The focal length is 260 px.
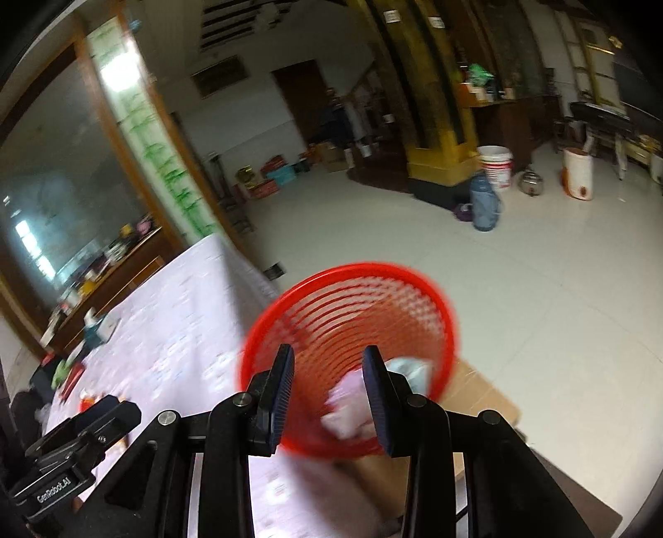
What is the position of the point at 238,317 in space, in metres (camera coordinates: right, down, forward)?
(-0.135, 0.049, 0.374)

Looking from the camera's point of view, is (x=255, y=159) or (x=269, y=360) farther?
(x=255, y=159)

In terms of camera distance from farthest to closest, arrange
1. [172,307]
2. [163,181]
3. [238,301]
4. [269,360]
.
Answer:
[163,181] → [172,307] → [238,301] → [269,360]

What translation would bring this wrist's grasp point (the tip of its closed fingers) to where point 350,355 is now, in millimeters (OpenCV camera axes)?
(30, 55, 195)

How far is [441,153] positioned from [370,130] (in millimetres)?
1636

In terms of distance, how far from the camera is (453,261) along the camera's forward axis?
1.350 metres

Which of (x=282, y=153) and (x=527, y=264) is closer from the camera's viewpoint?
(x=527, y=264)

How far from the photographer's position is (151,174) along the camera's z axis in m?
0.977

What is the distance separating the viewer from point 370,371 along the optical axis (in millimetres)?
99

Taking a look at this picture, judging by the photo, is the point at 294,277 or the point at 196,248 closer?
the point at 196,248

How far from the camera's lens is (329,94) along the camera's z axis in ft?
7.890

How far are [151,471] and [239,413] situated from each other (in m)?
0.035

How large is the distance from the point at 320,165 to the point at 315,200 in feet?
5.582

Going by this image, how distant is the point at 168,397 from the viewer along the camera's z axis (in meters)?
0.285

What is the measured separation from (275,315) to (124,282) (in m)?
1.188

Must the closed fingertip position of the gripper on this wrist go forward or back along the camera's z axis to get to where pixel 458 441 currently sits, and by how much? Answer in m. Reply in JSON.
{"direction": "back", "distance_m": 0.070}

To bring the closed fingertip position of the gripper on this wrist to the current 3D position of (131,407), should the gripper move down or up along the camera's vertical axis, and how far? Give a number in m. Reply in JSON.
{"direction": "down", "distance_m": 0.046}

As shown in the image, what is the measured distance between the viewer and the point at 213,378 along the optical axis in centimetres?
27.4

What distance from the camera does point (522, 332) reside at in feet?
2.849

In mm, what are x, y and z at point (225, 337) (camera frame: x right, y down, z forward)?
(-141, 72, 330)

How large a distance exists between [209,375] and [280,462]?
155mm

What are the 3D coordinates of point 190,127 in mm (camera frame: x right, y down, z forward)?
(-2360, -2752, 3316)

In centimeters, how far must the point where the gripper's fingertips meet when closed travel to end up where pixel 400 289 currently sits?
16.1

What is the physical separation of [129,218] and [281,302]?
50.25 inches

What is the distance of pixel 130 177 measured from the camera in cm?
84.6

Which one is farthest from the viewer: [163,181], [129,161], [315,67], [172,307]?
[315,67]

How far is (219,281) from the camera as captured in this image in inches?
18.91
